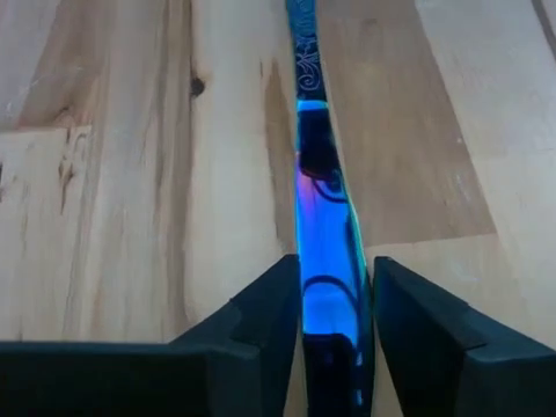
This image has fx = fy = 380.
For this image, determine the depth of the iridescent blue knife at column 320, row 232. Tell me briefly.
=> About 4.2 inches from the camera.
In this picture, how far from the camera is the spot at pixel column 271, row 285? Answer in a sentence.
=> The spot at pixel column 271, row 285 sits about 3.3 inches away.
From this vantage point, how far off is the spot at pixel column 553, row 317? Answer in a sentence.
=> I'd estimate 3.8 inches.
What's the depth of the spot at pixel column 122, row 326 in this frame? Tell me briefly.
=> Maybe 4.1 inches.
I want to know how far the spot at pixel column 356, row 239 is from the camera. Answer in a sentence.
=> That's 4.2 inches.
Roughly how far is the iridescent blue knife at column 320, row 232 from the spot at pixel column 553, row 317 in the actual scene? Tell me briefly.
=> About 2.7 inches.
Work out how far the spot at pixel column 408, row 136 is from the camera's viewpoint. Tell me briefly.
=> Approximately 4.9 inches.
